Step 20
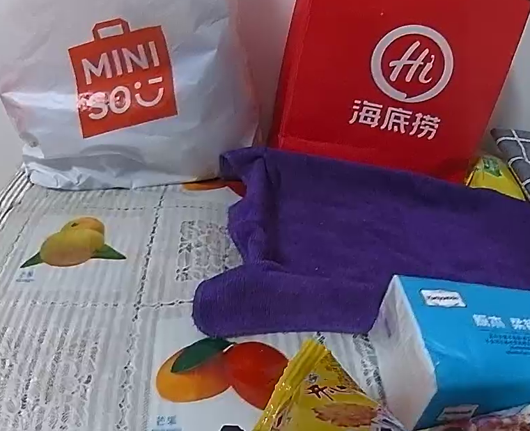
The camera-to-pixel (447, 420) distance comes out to 19 cm.
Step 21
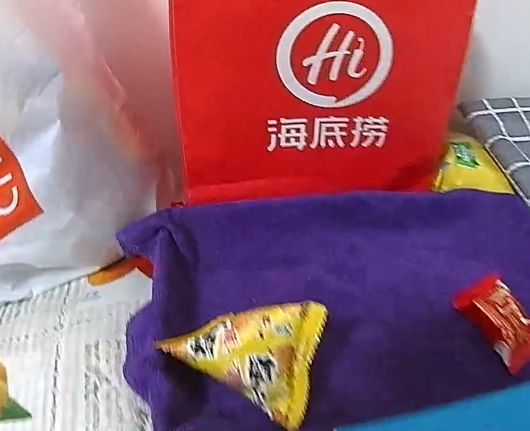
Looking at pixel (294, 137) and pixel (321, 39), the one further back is pixel (294, 137).
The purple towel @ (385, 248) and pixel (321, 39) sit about 18 cm from each other.
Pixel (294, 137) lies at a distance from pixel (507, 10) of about 30 cm.
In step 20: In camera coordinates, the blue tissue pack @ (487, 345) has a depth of 20 cm.
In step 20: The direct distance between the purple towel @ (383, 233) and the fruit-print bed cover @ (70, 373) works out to 29 cm.
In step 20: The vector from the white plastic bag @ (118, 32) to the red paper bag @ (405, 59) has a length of 26 cm.
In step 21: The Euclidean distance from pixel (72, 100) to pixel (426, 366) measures 29 cm.
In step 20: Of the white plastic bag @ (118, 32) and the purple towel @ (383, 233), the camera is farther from the purple towel.
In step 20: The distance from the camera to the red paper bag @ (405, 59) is 39 cm.
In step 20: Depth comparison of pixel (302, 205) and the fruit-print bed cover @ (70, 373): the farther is pixel (302, 205).
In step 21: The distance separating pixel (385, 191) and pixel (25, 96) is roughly 29 cm.
